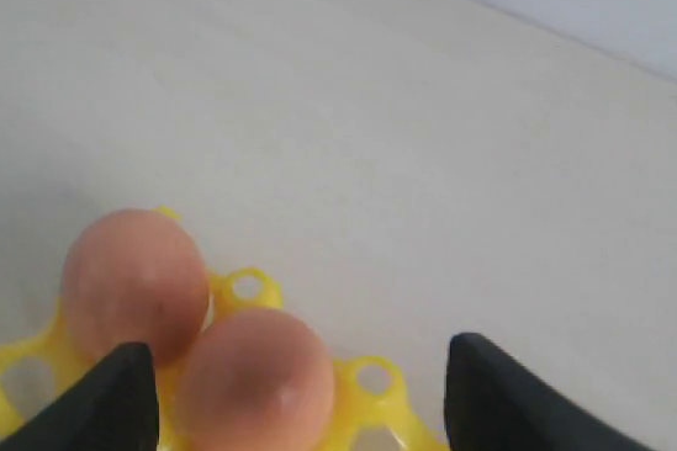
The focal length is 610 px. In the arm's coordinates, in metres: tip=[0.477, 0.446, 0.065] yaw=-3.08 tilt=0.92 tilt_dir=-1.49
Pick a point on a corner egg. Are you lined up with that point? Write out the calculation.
Corner egg: at (133, 286)
Spot straight below the gripper: (298, 431)
Gap right in the picture ≈ -0.045 m
Gap up in the picture ≈ 0.037 m
Picture right, in the arm's axes = (cos(yaw), sin(yaw)) = (cos(-3.08), sin(-3.08)) = (-0.998, -0.062)
Picture up, in the arm's axes = (-sin(yaw), cos(yaw)) = (0.062, -0.998)
Move = gap right × picture right + gap up × picture up = -0.045 × (-0.998, -0.062) + 0.037 × (0.062, -0.998) = (0.047, -0.034) m
Goal = tip + move = (0.477, 0.446) + (0.047, -0.034) = (0.524, 0.412) m
Length of the move = √(0.047² + (-0.034)²) = 0.058 m
Lined up (within 0.02 m)? 0.058 ≥ 0.02, so no
